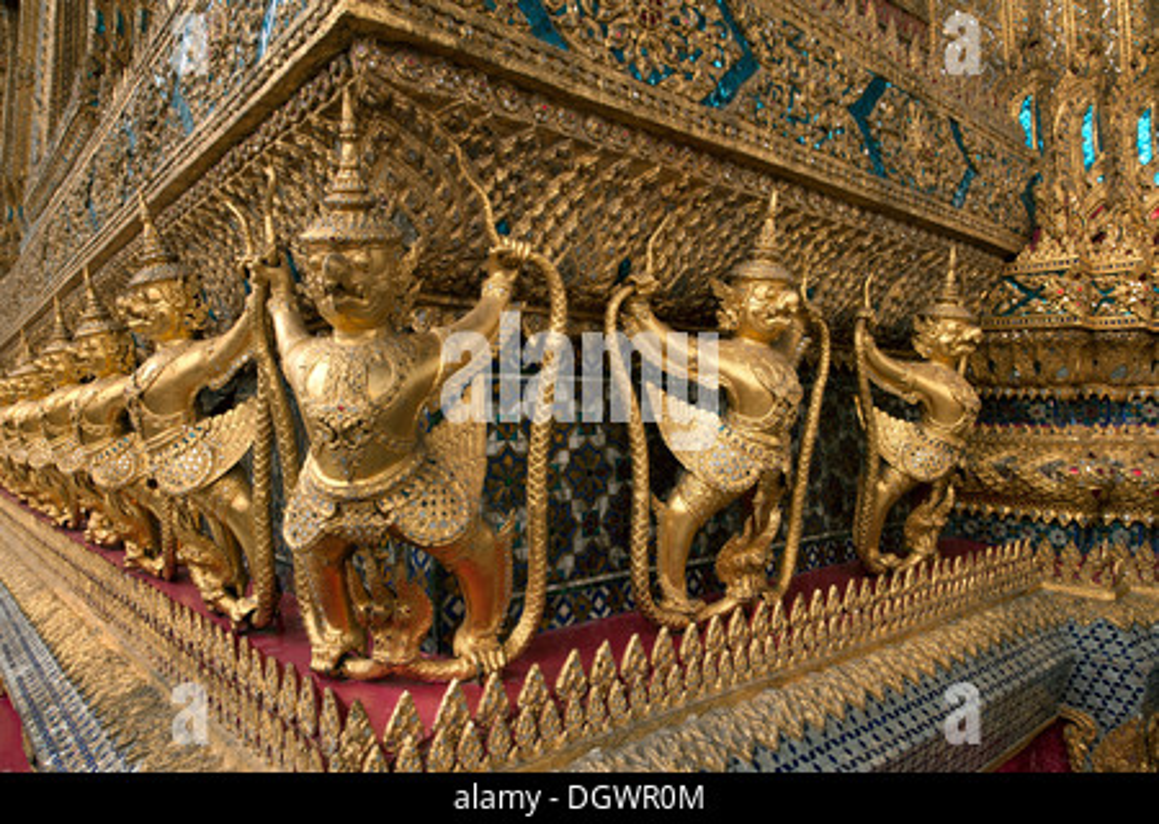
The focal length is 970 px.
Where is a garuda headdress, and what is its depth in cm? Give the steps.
Location: (766, 253)
Edges: (761, 279), (776, 191)
Size in the image = sqrt((776 - 761)^2 + (279 - 191)^2) = 89 px
Actual size: about 20.9 cm
Distance = focal length * actual size / size in the image = 970 * 20.9 / 89 = 227.8 cm
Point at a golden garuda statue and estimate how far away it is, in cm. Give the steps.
Location: (395, 446)
Edges: (343, 96), (426, 678)
Size in the image = sqrt((426 - 343)^2 + (678 - 96)^2) = 588 px
Actual size: about 103.9 cm
Distance = focal length * actual size / size in the image = 970 * 103.9 / 588 = 171.4 cm
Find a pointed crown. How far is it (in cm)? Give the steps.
Location: (348, 196)
Edges: (346, 88), (351, 243)
Size in the image = sqrt((351 - 346)^2 + (243 - 88)^2) = 155 px
Actual size: about 26.3 cm
Distance = focal length * actual size / size in the image = 970 * 26.3 / 155 = 164.6 cm
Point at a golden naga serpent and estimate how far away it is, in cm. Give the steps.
Location: (266, 423)
Edges: (266, 171), (266, 624)
Size in the image = 624 - 171 = 453 px
Actual size: about 93.6 cm
Distance = focal length * actual size / size in the image = 970 * 93.6 / 453 = 200.4 cm
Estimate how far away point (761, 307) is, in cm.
224.5
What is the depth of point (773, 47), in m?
2.509
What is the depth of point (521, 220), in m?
2.036
